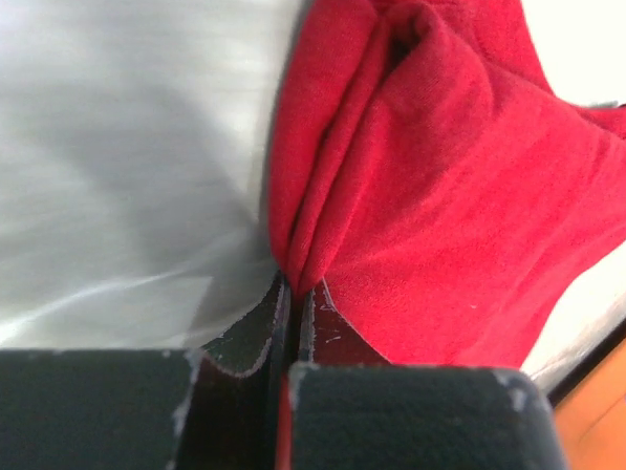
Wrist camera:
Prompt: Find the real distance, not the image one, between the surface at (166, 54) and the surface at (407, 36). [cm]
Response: About 6.9 centimeters.

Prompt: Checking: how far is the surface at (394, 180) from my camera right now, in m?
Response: The surface at (394, 180) sits about 0.144 meters away.

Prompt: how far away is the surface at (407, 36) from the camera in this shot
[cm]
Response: About 12.0 centimeters.

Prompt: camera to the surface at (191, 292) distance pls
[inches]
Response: Its depth is about 5.3 inches.

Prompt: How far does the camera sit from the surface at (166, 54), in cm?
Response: Maybe 9.3 centimeters.

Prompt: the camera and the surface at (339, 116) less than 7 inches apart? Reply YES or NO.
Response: YES

